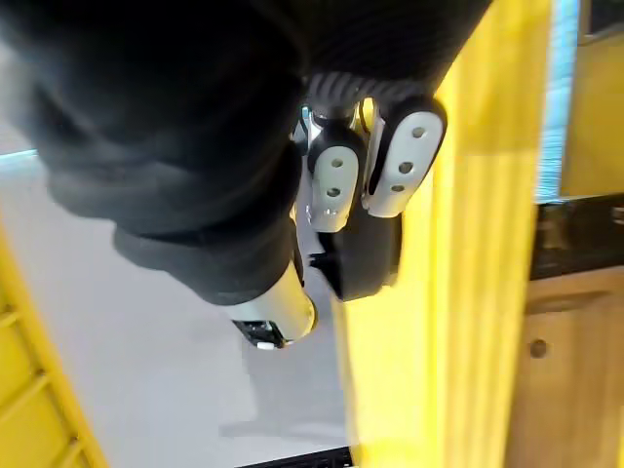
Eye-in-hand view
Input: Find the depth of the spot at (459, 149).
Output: Around 206 mm.
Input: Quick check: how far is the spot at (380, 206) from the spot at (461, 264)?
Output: Around 148 mm.
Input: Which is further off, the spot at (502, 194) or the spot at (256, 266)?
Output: The spot at (502, 194).
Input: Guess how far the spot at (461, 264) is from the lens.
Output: Around 232 mm.
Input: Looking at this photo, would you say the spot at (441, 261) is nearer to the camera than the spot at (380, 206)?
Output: No.
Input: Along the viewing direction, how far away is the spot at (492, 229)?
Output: Around 227 mm.
